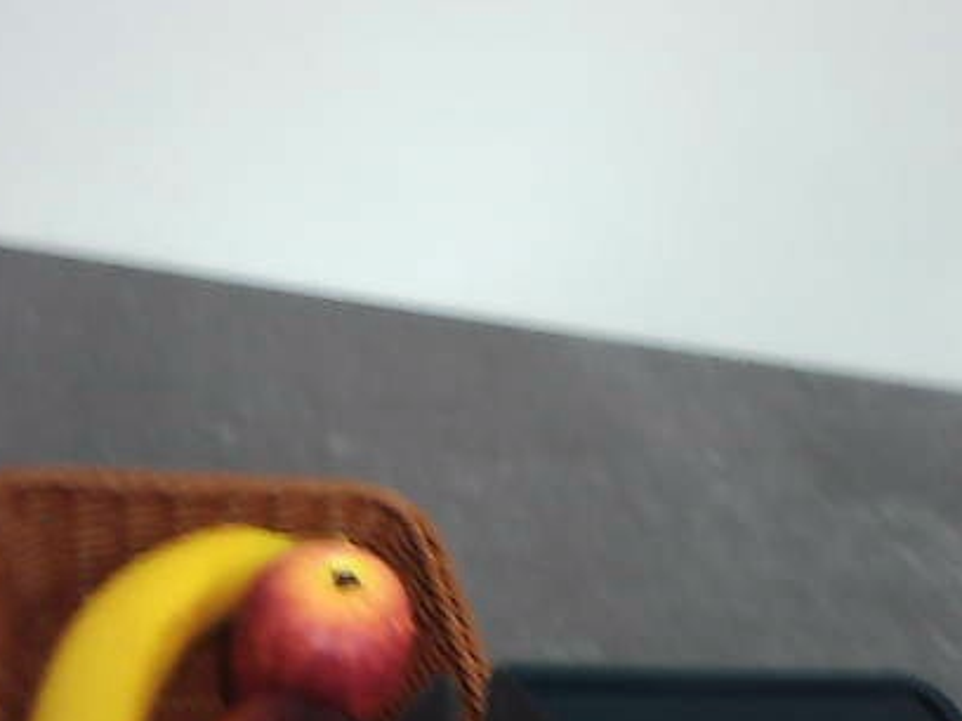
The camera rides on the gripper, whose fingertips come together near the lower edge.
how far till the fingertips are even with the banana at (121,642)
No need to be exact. About 0.23 m.
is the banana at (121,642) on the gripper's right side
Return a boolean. False
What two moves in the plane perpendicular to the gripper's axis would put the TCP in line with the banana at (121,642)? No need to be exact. Left by 0.13 m; down by 0.13 m.
